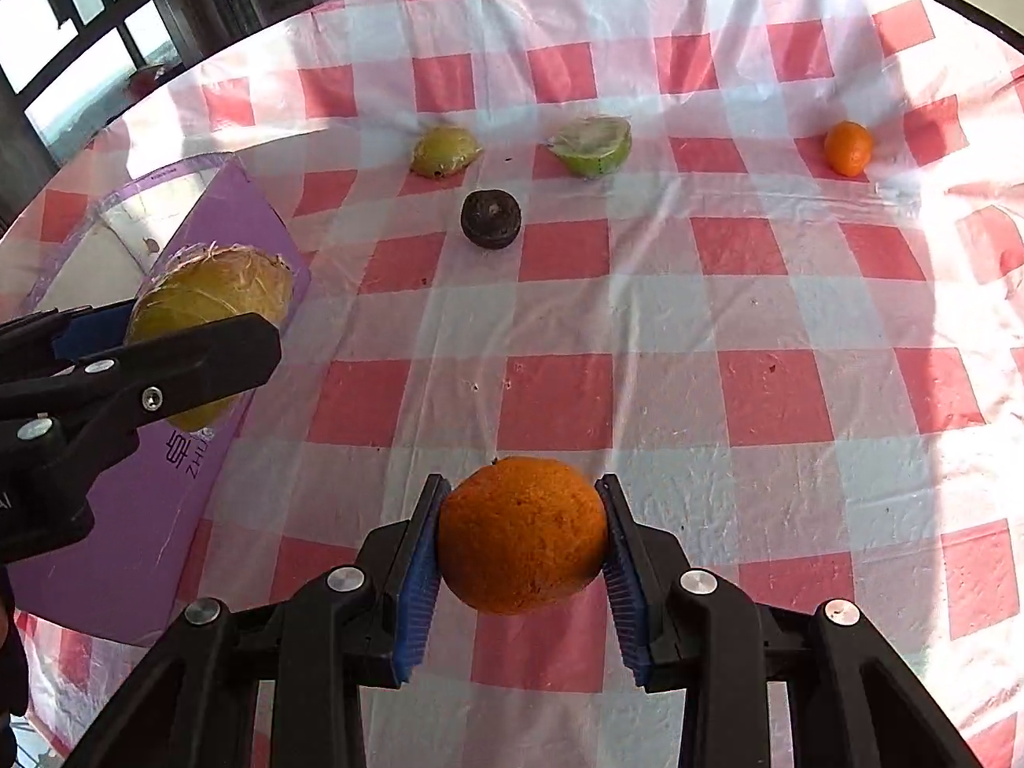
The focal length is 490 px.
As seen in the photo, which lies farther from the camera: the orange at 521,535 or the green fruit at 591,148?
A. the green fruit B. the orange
A.
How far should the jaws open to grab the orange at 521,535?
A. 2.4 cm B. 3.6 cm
B.
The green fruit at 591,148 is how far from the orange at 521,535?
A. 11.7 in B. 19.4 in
A.
